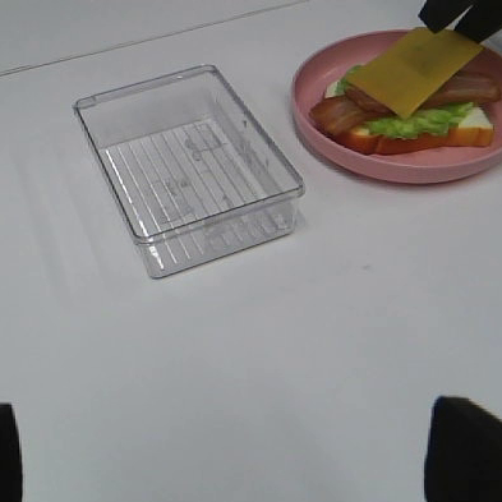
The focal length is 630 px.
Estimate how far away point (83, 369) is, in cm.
42.4
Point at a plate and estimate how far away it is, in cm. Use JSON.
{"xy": [441, 165], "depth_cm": 50.1}
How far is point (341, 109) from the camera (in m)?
0.545
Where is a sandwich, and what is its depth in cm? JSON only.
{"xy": [451, 120], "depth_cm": 53.7}
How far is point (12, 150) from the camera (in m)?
0.585
